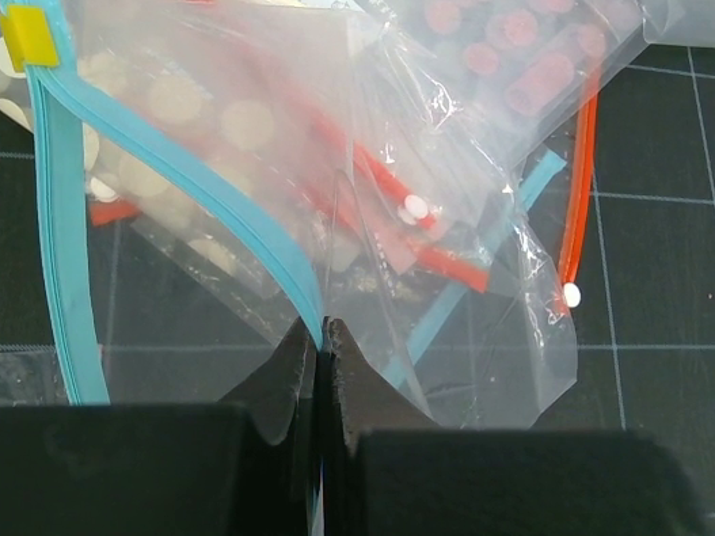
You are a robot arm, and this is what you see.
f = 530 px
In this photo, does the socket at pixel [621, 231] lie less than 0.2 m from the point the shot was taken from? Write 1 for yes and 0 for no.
I can't spot any socket.

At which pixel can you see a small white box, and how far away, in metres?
There isn't a small white box in this view.

